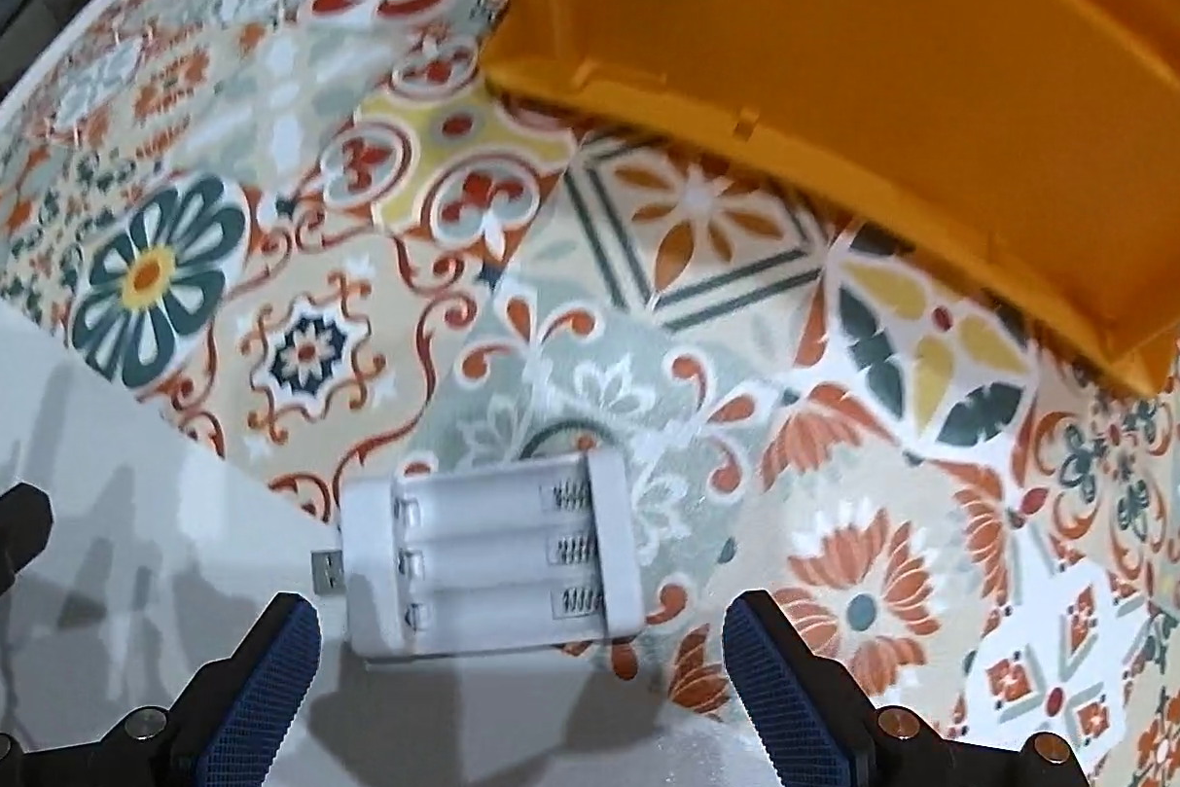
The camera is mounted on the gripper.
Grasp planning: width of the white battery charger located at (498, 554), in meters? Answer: 0.048
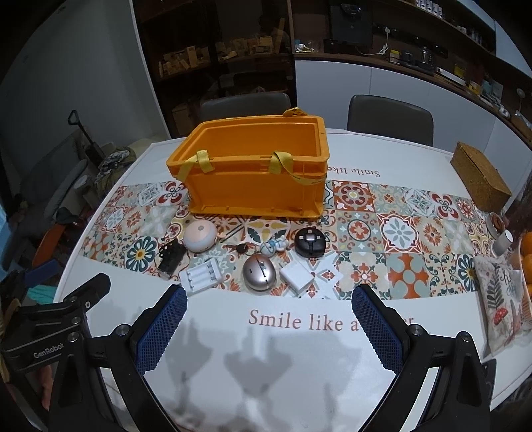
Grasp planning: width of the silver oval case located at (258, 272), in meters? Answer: 0.053
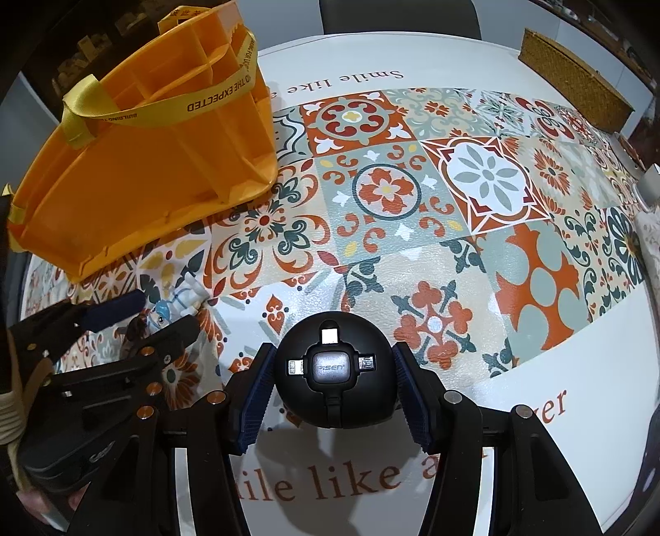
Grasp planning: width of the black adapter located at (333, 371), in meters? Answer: 0.051
